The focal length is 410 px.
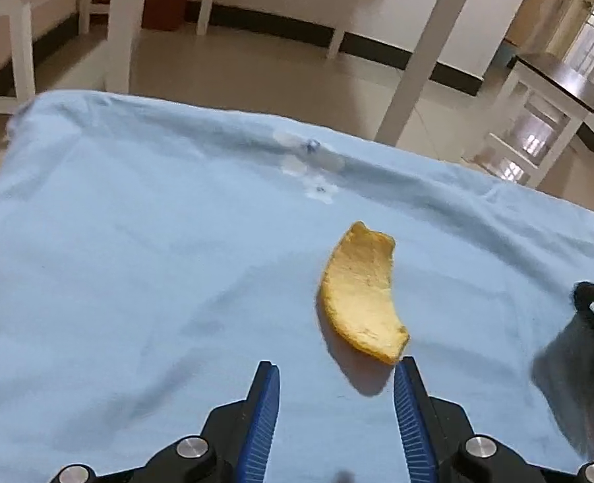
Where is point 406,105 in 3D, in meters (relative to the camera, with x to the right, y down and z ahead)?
(0.222, -0.285, 0.793)

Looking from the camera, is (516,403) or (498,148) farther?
(498,148)

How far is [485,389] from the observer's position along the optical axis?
0.594 ft

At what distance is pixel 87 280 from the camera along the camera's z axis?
172 mm

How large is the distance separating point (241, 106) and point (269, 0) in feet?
2.519

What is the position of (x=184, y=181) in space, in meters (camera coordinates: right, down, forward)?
(-0.066, -0.035, 0.229)

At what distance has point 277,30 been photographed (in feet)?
5.644

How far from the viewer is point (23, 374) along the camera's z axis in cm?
13.3

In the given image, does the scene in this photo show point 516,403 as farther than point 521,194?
No

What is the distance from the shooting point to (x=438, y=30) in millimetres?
666

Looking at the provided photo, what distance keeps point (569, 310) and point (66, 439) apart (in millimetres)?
302

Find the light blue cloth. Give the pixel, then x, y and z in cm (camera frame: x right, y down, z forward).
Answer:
(103, 293), at (-8.9, 2.3, 17.0)

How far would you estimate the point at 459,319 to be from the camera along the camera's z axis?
0.208 meters

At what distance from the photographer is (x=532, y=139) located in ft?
5.518

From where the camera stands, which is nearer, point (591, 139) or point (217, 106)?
point (217, 106)

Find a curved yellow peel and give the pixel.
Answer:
(364, 293)

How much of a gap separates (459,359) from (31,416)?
0.200 meters

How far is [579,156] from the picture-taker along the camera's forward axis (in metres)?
1.956

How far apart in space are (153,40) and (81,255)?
161.8 cm
